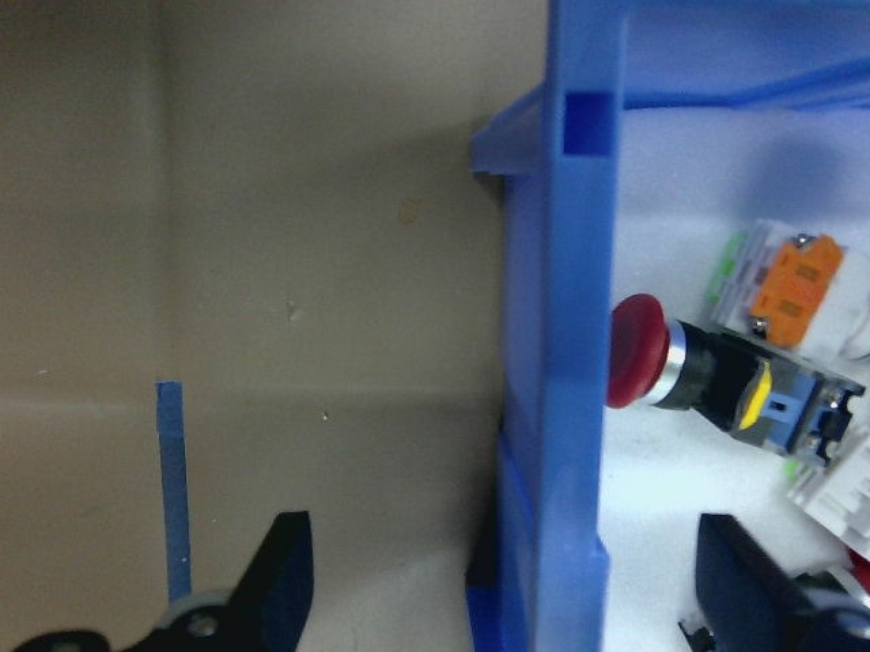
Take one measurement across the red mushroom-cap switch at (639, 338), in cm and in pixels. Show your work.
Real size ≈ 3.5 cm
Edges: (635, 400), (642, 294)
Apparent size = √((642 − 635)² + (400 − 294)²) = 106 px
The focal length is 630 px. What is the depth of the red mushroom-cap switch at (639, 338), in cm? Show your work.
Distance = focal length × real size / apparent size = 630 × 3.5 / 106 = 20.8 cm
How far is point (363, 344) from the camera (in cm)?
24.4
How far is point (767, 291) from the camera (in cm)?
19.5
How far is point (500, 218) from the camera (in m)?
0.237
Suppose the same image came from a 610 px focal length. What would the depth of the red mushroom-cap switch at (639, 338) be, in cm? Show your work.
Distance = focal length × real size / apparent size = 610 × 3.5 / 106 = 20.1 cm
